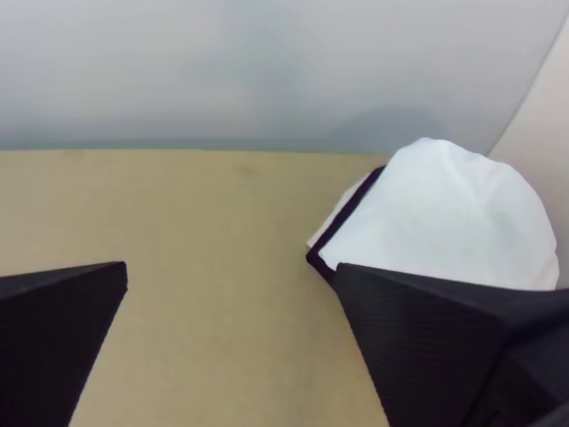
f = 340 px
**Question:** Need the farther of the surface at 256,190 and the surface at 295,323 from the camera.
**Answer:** the surface at 256,190

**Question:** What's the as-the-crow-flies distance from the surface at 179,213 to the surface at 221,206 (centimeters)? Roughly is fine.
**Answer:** 6 cm

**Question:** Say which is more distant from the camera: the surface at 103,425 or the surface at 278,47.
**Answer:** the surface at 278,47

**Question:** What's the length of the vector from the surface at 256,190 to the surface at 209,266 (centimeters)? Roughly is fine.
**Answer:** 14 cm

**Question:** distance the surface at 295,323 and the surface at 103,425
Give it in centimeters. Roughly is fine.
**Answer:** 28 cm

